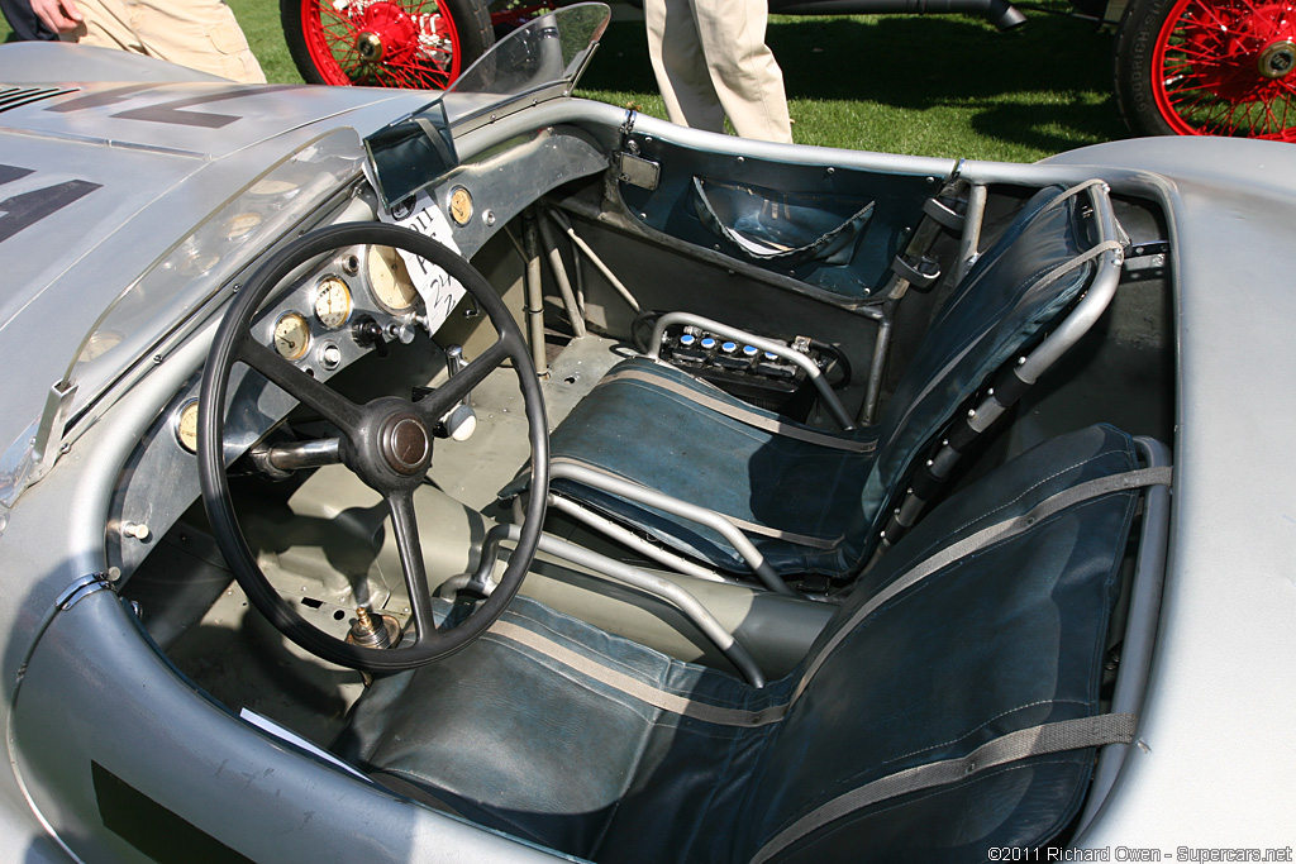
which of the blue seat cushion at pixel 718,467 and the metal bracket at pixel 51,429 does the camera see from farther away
blue seat cushion

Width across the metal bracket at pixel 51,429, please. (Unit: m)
0.021

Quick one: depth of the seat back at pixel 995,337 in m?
0.917

